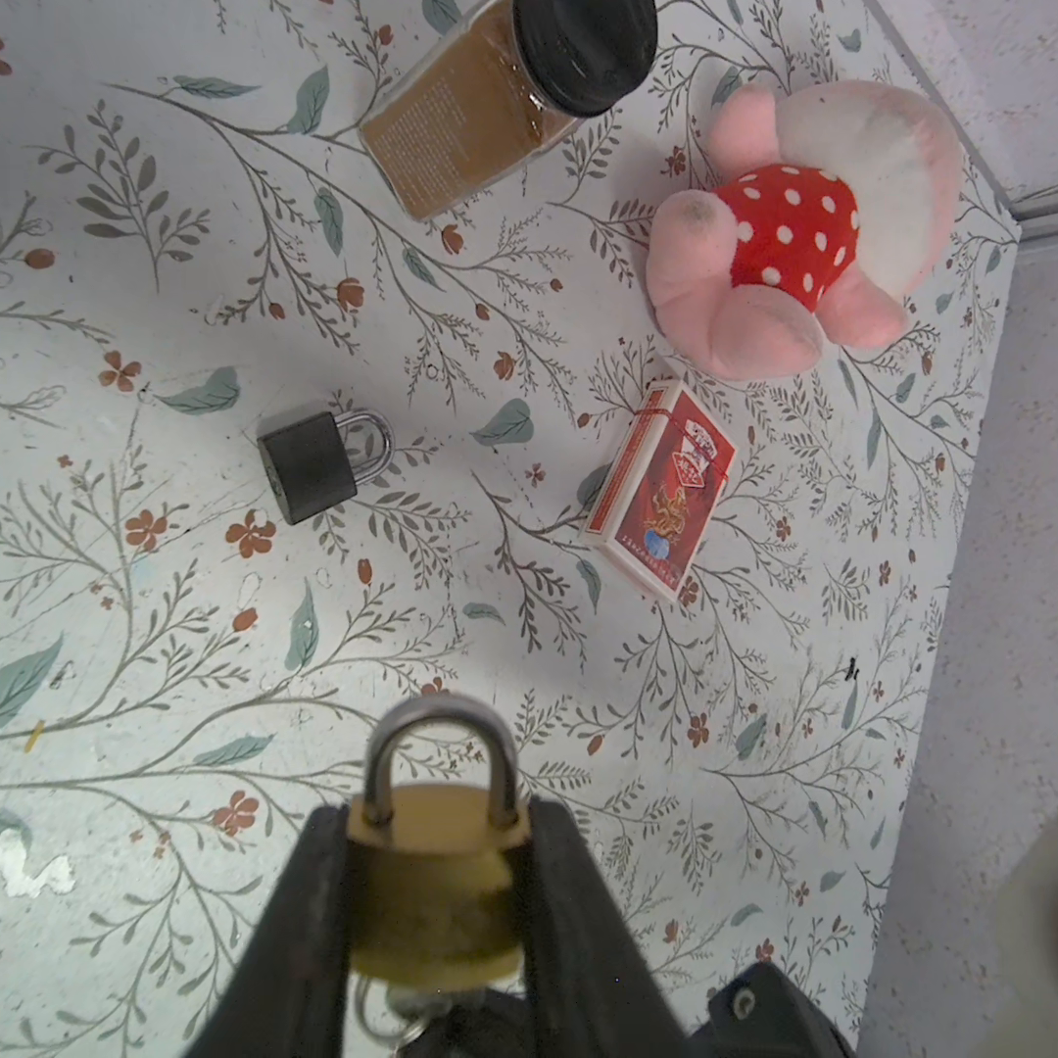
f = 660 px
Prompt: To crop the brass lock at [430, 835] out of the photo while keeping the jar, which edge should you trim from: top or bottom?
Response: bottom

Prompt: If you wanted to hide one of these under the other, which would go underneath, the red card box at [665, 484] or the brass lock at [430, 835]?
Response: the brass lock

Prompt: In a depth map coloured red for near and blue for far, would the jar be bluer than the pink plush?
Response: no

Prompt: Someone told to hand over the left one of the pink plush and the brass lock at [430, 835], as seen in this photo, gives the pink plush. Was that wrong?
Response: yes

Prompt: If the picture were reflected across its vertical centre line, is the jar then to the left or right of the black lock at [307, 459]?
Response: left

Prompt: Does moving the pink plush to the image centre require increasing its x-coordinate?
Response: no

